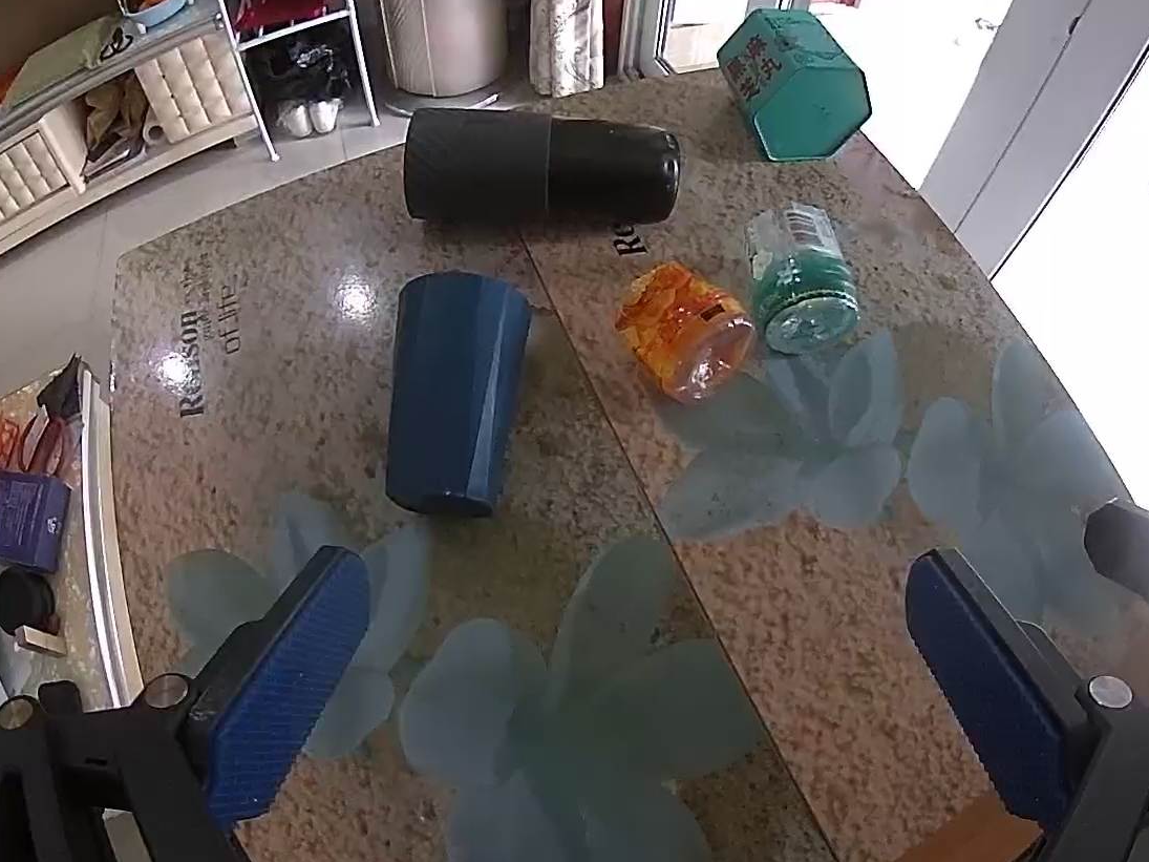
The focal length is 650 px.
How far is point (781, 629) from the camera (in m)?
0.32
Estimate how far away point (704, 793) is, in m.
0.28
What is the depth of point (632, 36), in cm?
165.2
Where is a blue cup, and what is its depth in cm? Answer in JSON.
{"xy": [460, 337], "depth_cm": 31.9}
